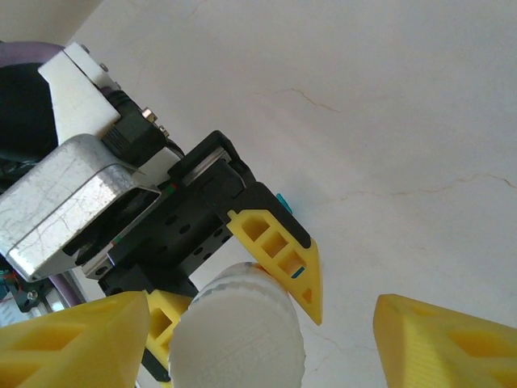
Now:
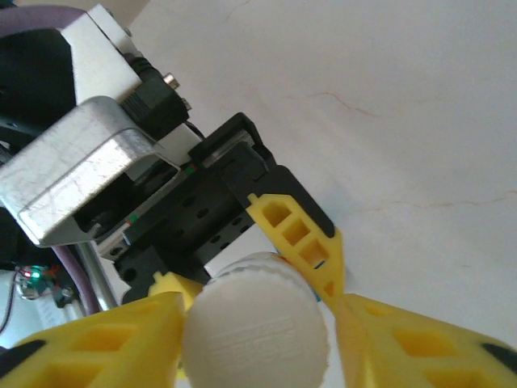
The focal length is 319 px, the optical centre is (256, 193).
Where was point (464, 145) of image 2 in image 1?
[418, 138]
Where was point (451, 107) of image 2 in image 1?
[407, 104]
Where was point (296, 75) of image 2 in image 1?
[264, 72]
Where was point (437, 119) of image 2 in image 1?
[394, 115]
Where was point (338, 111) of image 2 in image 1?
[304, 107]
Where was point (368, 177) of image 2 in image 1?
[334, 169]
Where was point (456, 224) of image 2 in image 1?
[412, 210]
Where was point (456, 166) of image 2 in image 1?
[412, 157]
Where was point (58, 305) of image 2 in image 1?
[22, 310]
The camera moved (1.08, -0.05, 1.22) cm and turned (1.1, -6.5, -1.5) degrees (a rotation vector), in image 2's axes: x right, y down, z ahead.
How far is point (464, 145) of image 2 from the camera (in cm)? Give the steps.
Same point in image 1: (418, 138)
Lens distortion: small
With the camera's turn undone = (418, 138) rotated by (-1.1, 6.5, 1.5) degrees = (467, 146)
Parallax in x = 467 - 464 = 3 px, too small to triangulate
Estimated depth ≈ 31.9 cm
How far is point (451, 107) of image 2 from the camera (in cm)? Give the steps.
Same point in image 1: (407, 104)
Lens distortion: small
With the camera's turn undone = (407, 104) rotated by (-1.1, 6.5, 1.5) degrees = (455, 110)
Parallax in x = 455 - 451 = 4 px, too small to triangulate
Estimated depth ≈ 33.2 cm
